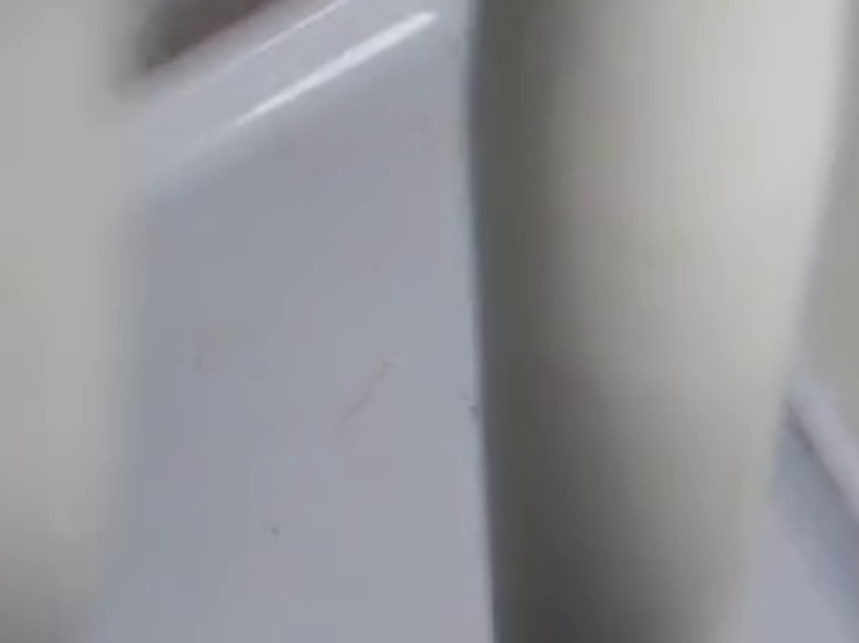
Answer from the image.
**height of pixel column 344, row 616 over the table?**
0.000 m

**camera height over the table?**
0.311 m

